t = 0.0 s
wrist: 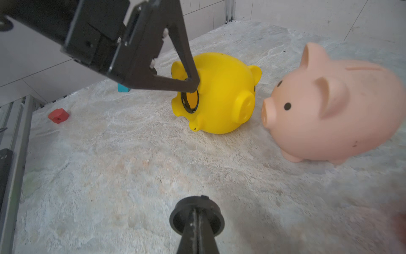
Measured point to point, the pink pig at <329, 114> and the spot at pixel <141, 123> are 278 mm apart.
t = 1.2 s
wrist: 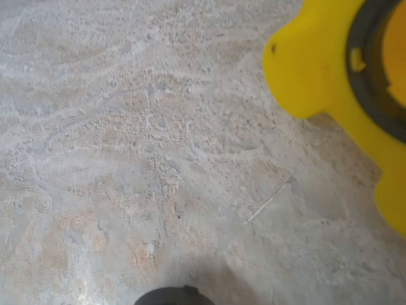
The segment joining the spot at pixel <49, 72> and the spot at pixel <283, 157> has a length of 131 mm.
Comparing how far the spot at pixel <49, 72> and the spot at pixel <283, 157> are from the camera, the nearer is the spot at pixel <283, 157>.
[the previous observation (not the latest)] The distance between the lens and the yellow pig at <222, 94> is 169 mm.
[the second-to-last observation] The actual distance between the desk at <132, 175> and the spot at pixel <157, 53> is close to 170 mm.
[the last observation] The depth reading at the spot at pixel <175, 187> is 124 mm.
